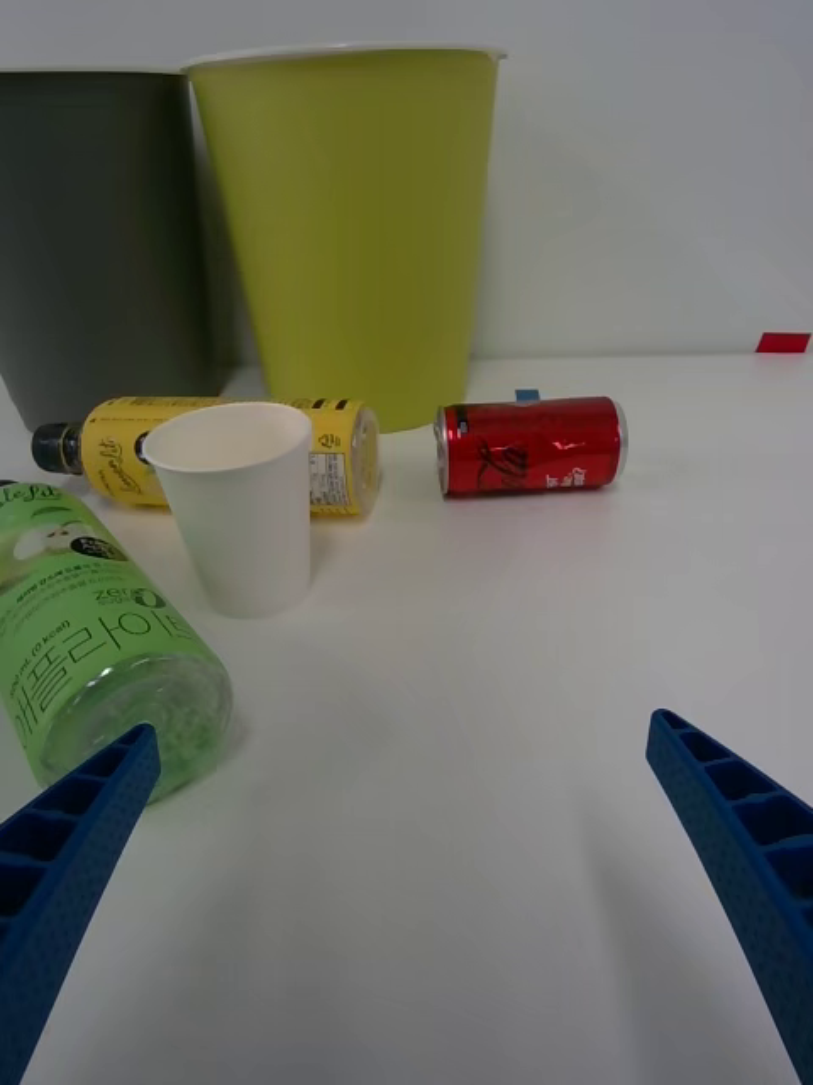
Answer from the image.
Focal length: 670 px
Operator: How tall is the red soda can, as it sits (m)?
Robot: 0.051 metres.
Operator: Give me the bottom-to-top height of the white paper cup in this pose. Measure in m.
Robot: 0.082 metres.
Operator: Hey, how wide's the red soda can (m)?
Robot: 0.051 metres.
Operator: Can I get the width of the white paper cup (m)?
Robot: 0.058 metres.
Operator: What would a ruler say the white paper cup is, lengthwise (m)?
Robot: 0.098 metres.
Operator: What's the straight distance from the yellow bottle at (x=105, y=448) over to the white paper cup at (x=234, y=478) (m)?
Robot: 0.155 metres.
